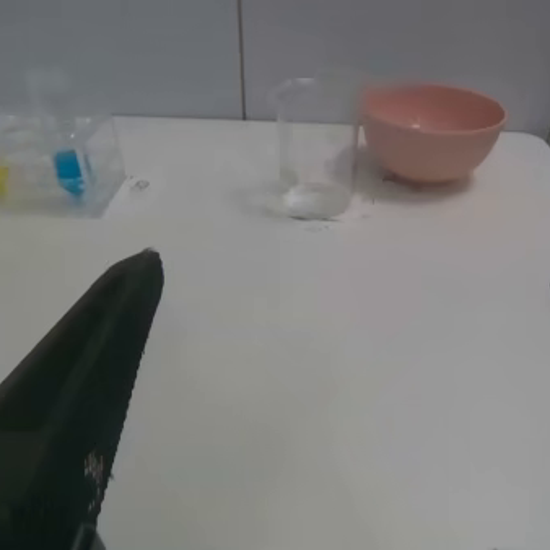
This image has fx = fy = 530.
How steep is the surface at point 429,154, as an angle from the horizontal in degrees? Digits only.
72

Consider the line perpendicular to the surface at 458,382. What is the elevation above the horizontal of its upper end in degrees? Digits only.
90

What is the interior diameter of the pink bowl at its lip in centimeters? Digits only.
14

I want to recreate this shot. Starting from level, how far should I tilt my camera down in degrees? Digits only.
37

